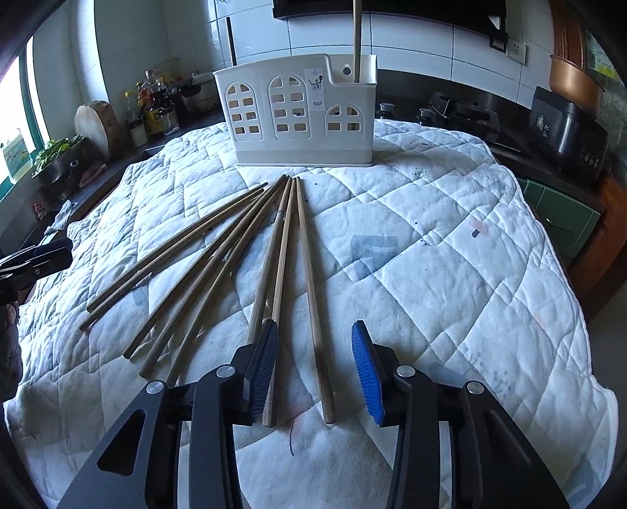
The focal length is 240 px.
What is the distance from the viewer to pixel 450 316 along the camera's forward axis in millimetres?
141

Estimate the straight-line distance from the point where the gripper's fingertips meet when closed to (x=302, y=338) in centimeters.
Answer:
1.7

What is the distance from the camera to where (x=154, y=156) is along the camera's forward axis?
1.419 ft

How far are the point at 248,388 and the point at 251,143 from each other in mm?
300

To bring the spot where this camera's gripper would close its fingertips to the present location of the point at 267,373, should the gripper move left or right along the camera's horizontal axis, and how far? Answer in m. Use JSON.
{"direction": "left", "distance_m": 0.019}

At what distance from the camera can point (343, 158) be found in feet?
0.908

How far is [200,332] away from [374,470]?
0.137 meters

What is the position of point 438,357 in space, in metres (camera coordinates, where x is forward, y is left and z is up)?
(0.125, -0.076, -0.055)

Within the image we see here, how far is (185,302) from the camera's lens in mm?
158

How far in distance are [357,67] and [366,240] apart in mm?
230

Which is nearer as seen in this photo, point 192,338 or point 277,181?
point 192,338

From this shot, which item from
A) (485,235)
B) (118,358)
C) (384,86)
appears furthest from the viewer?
(384,86)

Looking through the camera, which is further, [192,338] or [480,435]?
[192,338]

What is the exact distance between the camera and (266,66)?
0.194 m

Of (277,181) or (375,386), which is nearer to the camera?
(375,386)

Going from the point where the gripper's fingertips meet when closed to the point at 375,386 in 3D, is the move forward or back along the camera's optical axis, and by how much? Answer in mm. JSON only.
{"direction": "back", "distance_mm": 55}

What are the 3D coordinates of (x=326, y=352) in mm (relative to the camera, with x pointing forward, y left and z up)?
(135, -8, -50)

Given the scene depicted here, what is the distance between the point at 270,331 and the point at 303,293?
0.058 meters

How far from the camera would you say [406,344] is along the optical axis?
0.133 meters

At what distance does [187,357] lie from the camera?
0.134 m

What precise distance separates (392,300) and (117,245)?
0.308 m

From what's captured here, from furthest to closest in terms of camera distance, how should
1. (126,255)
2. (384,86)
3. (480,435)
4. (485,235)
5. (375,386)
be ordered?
1. (384,86)
2. (126,255)
3. (485,235)
4. (375,386)
5. (480,435)

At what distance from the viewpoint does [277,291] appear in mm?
161

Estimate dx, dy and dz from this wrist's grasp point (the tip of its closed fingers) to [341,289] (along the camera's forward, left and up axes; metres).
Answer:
(0.035, -0.019, 0.021)

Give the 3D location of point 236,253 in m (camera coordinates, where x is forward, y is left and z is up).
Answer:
(0.188, 0.061, 0.010)

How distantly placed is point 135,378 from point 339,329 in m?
0.147

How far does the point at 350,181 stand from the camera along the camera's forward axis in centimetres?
25.7
